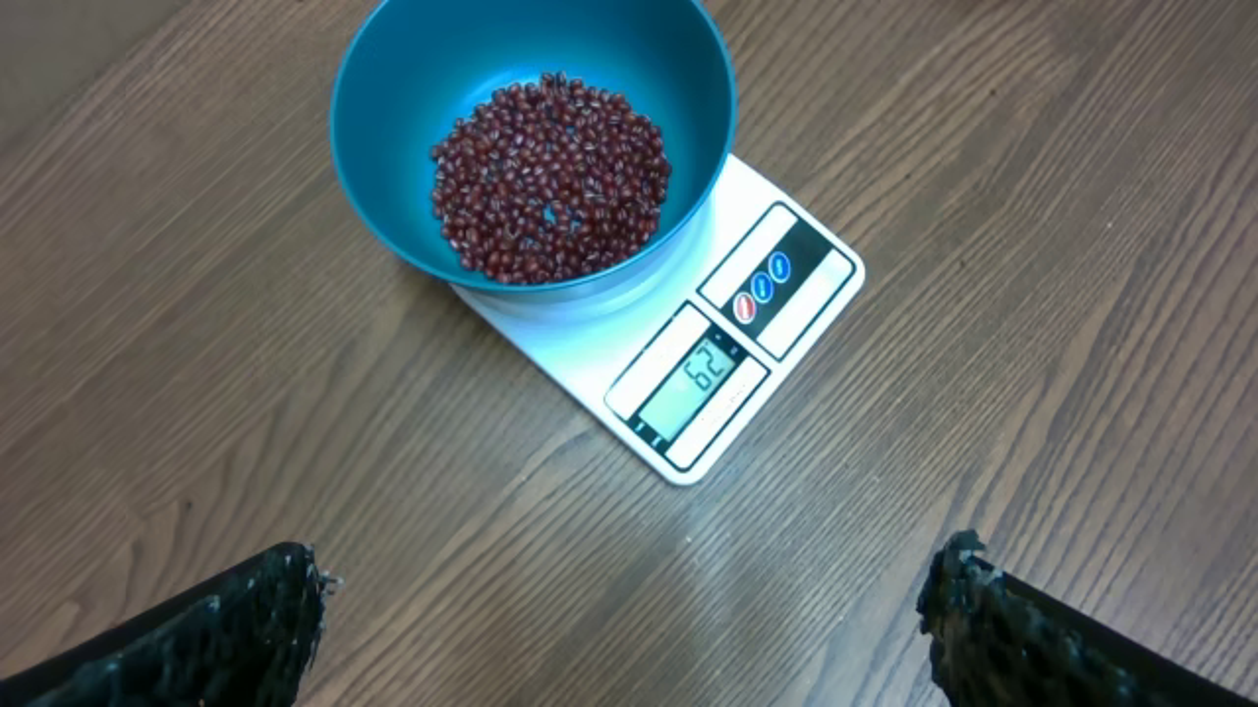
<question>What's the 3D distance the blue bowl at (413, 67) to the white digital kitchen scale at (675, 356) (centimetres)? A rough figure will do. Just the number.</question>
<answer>18</answer>
